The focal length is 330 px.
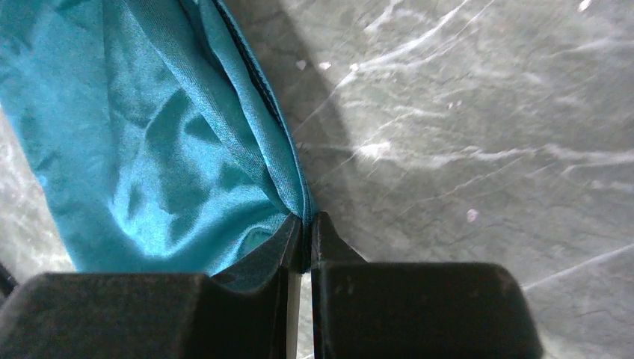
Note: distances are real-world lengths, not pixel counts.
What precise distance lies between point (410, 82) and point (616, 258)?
0.093 meters

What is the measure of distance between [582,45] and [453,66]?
0.037 metres

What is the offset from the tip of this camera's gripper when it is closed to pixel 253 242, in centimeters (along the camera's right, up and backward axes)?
(-3.0, -1.5, -2.0)

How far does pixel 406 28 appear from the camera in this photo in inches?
4.66

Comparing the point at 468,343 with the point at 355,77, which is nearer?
the point at 468,343

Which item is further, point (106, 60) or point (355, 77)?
point (106, 60)

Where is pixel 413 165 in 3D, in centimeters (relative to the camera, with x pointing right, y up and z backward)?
(3.7, 0.5, -13.0)

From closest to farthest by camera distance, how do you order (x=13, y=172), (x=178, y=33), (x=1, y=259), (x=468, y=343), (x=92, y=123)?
(x=468, y=343), (x=178, y=33), (x=92, y=123), (x=13, y=172), (x=1, y=259)

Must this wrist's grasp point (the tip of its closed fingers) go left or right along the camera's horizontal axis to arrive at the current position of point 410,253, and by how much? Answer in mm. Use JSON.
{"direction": "right", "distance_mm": 44}

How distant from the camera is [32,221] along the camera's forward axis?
295 mm

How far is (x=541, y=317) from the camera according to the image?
12.4cm

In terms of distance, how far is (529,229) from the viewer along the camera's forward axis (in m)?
0.118

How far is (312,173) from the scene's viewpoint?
5.97 inches

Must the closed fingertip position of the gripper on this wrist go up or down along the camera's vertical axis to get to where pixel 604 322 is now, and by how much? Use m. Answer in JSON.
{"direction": "down", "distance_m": 0.033}

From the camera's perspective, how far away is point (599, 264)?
0.366 ft

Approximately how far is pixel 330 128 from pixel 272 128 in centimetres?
2.6

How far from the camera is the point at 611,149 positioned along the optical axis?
102mm

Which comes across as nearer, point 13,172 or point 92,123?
point 92,123

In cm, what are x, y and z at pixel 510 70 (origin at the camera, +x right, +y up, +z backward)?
(6.3, 3.6, -10.8)

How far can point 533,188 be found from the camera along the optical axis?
0.114m

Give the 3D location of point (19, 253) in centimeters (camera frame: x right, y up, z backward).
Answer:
(-30.9, -7.7, -32.8)

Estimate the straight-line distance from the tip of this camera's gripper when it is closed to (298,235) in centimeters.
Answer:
3.3

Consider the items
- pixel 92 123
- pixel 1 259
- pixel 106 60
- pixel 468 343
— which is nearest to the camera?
pixel 468 343

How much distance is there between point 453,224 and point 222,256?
0.404 feet

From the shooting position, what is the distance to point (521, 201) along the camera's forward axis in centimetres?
11.7

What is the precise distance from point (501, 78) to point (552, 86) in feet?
0.050

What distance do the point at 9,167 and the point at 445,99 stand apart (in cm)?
36.7
